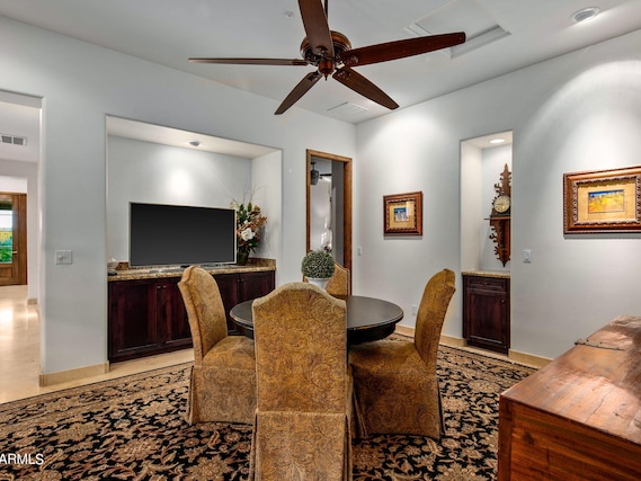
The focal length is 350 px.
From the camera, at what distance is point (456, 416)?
8.14ft

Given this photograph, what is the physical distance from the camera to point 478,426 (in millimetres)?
2349

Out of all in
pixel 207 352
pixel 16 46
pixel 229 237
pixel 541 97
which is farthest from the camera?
pixel 229 237

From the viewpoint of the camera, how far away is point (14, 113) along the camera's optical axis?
14.7 feet

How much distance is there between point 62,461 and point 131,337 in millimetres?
1762

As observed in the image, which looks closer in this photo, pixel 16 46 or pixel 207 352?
pixel 207 352

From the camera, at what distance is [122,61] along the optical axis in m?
3.46

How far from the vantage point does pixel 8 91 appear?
2939 millimetres

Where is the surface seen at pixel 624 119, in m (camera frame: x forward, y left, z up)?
(3.03, -2.62, 1.04)

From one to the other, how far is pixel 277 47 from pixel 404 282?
10.5 feet

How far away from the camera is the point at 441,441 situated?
218cm

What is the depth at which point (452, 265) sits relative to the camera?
4253mm

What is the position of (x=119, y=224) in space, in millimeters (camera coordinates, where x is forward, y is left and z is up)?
(4219, 2371, 187)

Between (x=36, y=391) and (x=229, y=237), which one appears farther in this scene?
(x=229, y=237)

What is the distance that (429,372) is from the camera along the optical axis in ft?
7.17

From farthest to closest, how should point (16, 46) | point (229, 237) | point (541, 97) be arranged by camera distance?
1. point (229, 237)
2. point (541, 97)
3. point (16, 46)

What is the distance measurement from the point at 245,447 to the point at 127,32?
11.2 ft

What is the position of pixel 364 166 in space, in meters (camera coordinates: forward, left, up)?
(5.37, -0.67, 1.13)

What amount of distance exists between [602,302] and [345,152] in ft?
11.9

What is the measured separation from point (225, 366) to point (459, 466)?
150 cm

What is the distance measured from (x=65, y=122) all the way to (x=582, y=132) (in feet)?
15.4

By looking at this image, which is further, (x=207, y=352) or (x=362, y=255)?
(x=362, y=255)

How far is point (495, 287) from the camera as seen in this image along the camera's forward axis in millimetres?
3927
